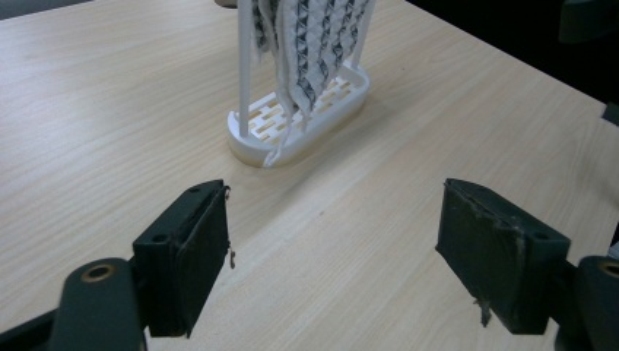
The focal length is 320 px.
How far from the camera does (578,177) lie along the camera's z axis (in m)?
0.327

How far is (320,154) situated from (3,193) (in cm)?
24.3

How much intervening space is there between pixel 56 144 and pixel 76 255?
108 millimetres

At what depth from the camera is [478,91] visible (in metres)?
0.397

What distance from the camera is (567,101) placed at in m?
0.411

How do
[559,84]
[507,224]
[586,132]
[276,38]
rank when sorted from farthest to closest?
[559,84]
[586,132]
[276,38]
[507,224]

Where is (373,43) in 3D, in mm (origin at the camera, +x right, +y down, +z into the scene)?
(86, -181, 431)

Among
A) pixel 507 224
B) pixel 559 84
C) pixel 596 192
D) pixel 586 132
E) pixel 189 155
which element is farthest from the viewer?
pixel 559 84

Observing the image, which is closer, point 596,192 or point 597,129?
point 596,192

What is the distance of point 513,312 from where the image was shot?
0.230 ft

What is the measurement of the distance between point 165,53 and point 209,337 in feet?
0.993

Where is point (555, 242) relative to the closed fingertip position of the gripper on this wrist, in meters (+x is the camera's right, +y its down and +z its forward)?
(0.041, 0.006, -0.049)

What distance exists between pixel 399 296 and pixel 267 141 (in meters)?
0.163

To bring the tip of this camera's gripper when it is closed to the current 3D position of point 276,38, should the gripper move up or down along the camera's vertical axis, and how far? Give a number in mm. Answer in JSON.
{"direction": "up", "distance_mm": 90}

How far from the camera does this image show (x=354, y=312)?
0.213m

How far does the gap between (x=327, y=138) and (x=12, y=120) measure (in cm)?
27.3

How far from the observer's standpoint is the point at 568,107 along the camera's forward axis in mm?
402

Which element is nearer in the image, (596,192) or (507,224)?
(507,224)

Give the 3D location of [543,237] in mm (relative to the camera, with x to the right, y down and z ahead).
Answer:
(50, 13, 67)

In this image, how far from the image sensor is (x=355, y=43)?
29.6 cm

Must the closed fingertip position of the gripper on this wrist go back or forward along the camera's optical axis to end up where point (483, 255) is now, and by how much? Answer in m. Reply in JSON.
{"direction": "back", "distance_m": 0.035}

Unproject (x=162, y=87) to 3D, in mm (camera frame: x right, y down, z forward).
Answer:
(-149, -90, 320)

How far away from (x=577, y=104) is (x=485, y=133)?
173 mm

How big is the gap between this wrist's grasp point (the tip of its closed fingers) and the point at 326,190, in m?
0.158

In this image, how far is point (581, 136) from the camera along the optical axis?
37.0 centimetres

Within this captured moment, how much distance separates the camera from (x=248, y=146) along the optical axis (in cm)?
25.7

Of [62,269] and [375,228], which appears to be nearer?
[62,269]
